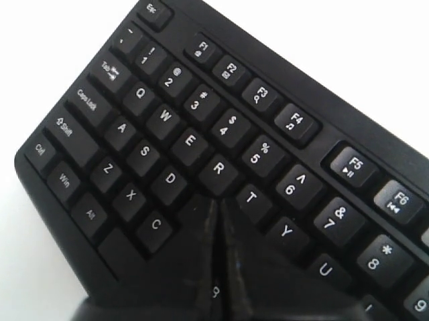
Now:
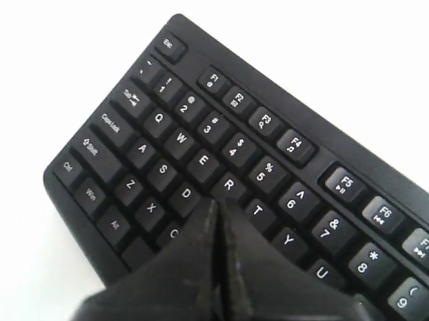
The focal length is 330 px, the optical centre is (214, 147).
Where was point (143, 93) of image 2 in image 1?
[123, 65]
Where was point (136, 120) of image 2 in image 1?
[115, 95]
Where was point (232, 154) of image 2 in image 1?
[222, 133]
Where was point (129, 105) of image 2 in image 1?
[108, 79]
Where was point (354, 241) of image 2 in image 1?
[364, 233]
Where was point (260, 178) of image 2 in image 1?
[254, 160]
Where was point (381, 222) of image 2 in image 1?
[396, 210]
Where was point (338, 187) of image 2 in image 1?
[345, 170]
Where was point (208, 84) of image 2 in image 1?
[197, 54]
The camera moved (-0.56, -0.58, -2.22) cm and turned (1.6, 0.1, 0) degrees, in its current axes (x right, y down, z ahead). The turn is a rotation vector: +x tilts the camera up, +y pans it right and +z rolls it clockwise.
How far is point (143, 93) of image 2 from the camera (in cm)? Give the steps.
Match in image 1: (123, 65)
Lens distortion: small
With the camera's turn undone = (123, 65) rotated by (-1.6, -0.1, 0) degrees = (123, 75)
Shift in x = 123 − 143 = -20 px
Pixels from centre = 123 − 214 = -91 px
Depth = (focal length × move right − pixels from centre × move ahead) / shift = (330 × (-0.56) − (-91) × (-2.22)) / (-20) = (-184.8 − 202.02) / (-20) = -386.82 / (-20) = 19.3 cm
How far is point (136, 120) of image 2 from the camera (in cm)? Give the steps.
Match in image 1: (115, 95)
Lens distortion: small
With the camera's turn undone = (115, 95) rotated by (-1.6, -0.1, 0) degrees = (115, 104)
Shift in x = 115 − 136 = -21 px
Pixels from centre = 115 − 214 = -99 px
Depth = (focal length × move right − pixels from centre × move ahead) / shift = (330 × (-0.56) − (-99) × (-2.22)) / (-21) = (-184.8 − 219.78) / (-21) = -404.58 / (-21) = 19.3 cm
